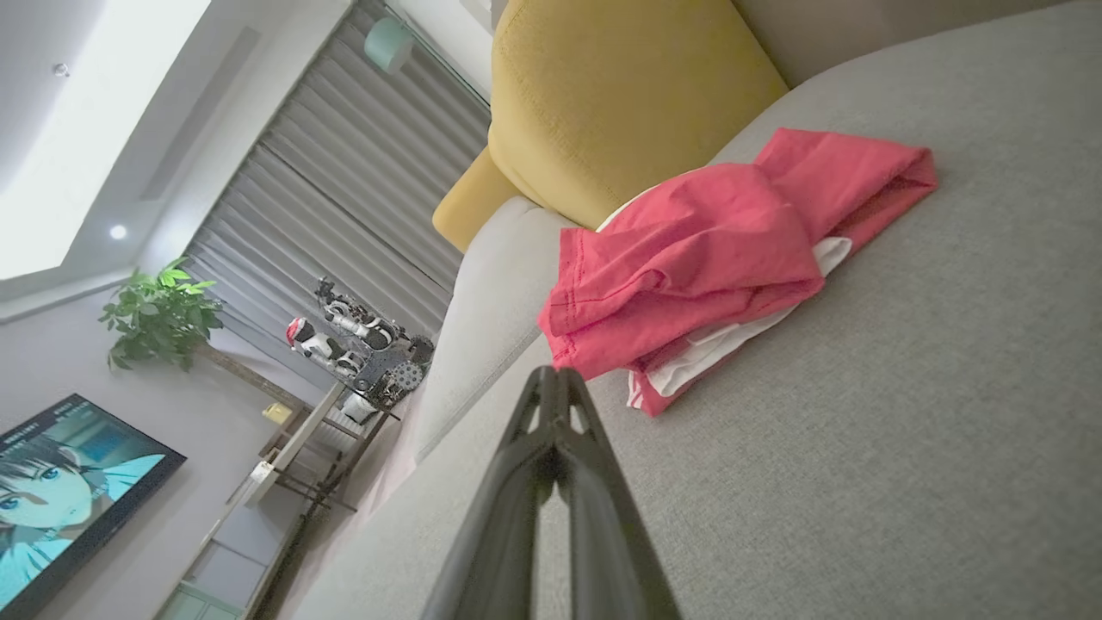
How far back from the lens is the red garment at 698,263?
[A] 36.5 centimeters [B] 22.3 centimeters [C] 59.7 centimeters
B

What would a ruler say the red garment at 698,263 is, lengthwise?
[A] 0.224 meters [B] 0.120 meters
A

